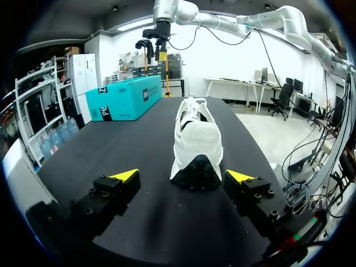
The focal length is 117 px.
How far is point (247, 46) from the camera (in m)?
2.28
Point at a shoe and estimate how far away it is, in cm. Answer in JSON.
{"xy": [195, 139], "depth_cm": 14.4}
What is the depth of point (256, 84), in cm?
224.6
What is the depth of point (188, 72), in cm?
287.4
